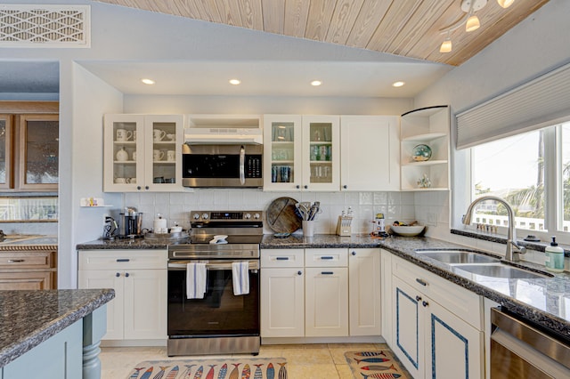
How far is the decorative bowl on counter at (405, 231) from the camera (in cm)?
281.2
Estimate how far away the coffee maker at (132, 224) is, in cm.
282.0
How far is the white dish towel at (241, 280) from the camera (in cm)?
232.8
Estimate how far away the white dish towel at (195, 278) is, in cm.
231.4
